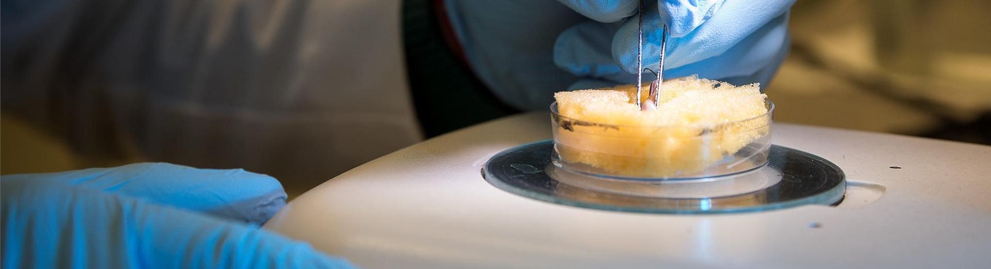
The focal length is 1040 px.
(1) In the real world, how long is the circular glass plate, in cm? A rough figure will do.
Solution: ~10 cm
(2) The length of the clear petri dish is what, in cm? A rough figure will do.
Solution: ~6 cm
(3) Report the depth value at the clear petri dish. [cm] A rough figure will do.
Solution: ~27 cm
